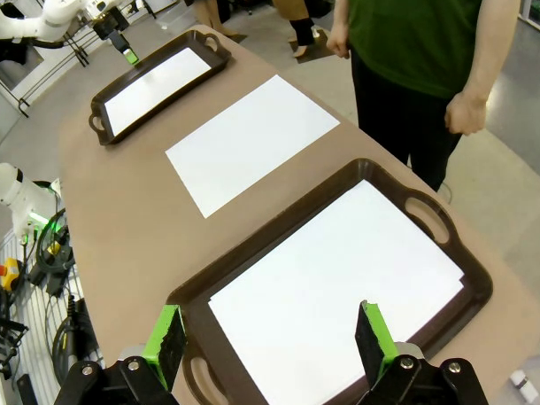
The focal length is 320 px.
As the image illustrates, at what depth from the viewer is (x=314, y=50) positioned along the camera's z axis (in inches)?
81.43

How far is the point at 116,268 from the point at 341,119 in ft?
1.630

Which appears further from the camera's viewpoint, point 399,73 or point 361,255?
point 399,73

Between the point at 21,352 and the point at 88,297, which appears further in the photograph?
the point at 21,352

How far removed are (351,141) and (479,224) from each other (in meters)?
1.050

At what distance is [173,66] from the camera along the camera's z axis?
2.703 feet

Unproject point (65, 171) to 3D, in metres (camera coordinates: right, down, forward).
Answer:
(-0.561, -0.090, 0.750)

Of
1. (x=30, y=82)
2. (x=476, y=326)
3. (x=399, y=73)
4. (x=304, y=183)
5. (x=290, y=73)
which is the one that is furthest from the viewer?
(x=30, y=82)

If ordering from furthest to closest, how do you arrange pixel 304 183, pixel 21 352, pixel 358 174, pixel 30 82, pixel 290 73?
pixel 30 82 > pixel 290 73 > pixel 21 352 > pixel 304 183 > pixel 358 174

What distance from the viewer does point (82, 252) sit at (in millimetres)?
585

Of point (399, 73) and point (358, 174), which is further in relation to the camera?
point (399, 73)

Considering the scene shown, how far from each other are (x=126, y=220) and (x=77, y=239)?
0.143m

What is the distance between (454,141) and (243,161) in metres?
0.578

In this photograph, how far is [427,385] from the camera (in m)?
0.080

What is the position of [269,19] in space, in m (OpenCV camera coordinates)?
(-0.002, -1.655, 2.563)

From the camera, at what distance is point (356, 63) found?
0.769 m

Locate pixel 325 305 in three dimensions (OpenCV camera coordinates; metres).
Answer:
(0.073, 0.135, 0.403)

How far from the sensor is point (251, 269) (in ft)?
1.498

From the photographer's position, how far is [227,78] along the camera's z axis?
725 millimetres

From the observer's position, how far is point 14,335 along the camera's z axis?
621 mm

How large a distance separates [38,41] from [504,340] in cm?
114.1

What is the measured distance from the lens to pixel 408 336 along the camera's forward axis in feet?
1.148

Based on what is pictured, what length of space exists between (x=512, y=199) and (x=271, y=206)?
1.323m
